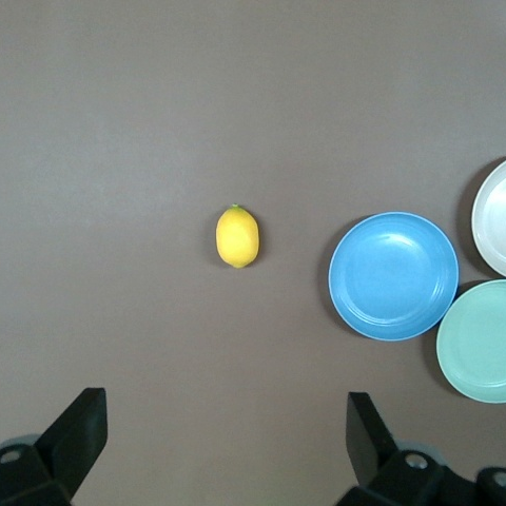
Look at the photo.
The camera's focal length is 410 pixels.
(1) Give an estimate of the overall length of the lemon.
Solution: Roughly 9 centimetres
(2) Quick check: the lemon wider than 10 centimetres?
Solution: No
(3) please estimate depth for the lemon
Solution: Roughly 58 centimetres
